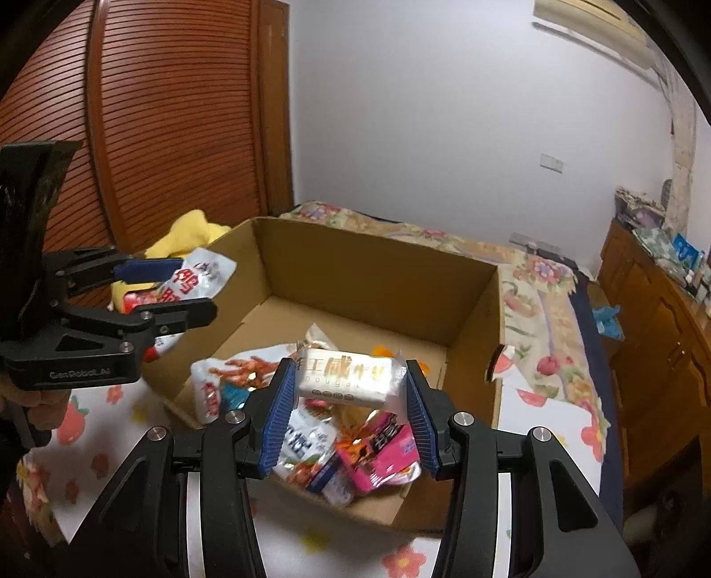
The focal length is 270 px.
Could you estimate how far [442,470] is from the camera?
63mm

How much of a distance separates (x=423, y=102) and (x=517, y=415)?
6.049 ft

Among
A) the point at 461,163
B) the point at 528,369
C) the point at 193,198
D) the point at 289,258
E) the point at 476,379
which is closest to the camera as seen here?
the point at 476,379

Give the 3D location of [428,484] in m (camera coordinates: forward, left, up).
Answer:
(0.156, -0.057, -0.137)

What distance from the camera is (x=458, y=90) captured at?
1266 mm

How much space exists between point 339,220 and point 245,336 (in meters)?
1.00

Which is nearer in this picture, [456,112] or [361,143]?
[456,112]

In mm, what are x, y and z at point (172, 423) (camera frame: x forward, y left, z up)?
(230, 193, -141)

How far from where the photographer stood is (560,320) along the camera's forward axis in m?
0.74

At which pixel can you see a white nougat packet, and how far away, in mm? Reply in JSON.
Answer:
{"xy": [349, 374], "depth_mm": 110}

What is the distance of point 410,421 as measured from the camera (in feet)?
0.32

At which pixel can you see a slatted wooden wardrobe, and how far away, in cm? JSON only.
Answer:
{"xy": [169, 111], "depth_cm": 59.3}

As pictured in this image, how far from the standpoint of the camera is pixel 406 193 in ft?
6.15

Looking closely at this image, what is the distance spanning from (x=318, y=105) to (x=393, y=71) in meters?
0.63

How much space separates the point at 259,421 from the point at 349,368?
0.153 feet

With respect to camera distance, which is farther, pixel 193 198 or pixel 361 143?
pixel 361 143

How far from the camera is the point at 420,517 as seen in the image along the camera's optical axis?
0.426ft

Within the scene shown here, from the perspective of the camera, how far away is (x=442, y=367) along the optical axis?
29.3 centimetres

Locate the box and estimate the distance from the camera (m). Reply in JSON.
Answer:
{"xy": [378, 276], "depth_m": 0.305}

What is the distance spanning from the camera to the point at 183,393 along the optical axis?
26.1 cm
